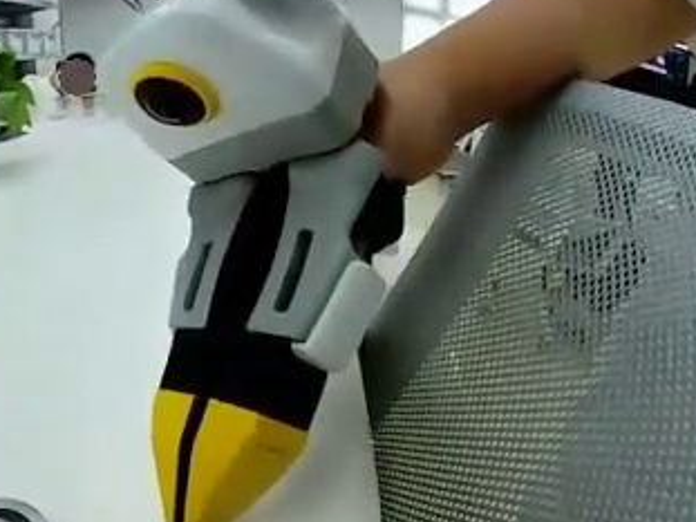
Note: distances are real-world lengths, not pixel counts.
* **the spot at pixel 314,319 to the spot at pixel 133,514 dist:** 10 centimeters
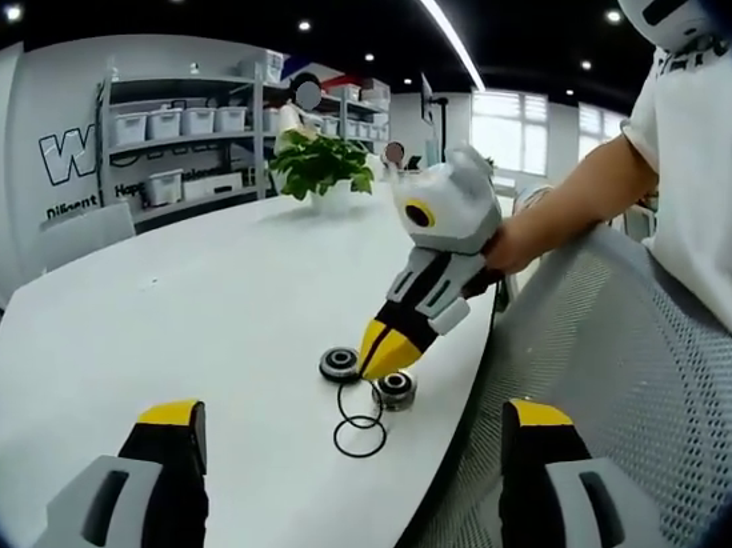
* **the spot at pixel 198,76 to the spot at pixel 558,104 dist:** 591 centimeters
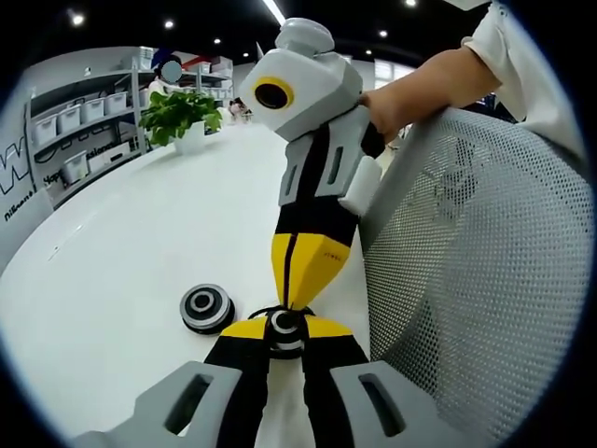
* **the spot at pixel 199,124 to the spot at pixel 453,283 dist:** 88 centimeters
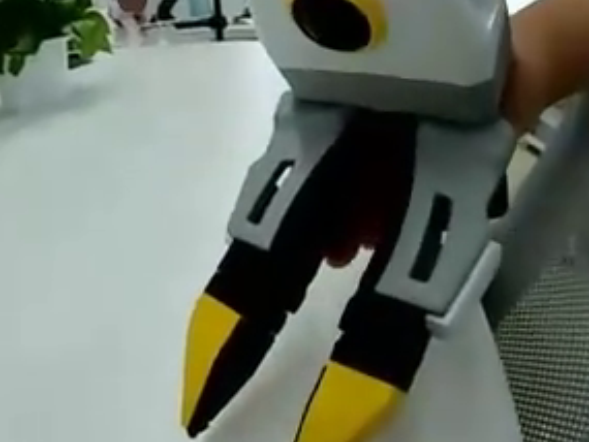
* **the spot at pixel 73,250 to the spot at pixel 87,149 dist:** 23 centimeters
